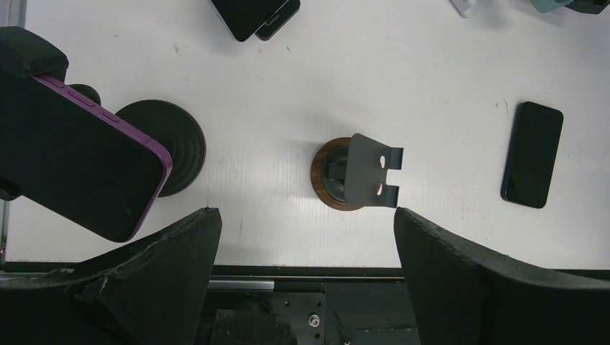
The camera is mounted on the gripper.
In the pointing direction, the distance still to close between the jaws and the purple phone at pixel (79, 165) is 1.8 cm.
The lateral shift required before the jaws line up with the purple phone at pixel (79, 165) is 11.0 cm to the left.
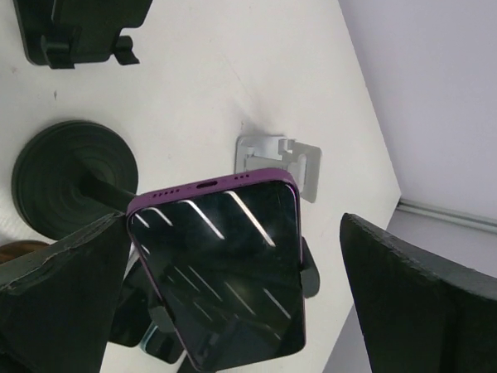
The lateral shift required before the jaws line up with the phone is 0.4 cm to the left.
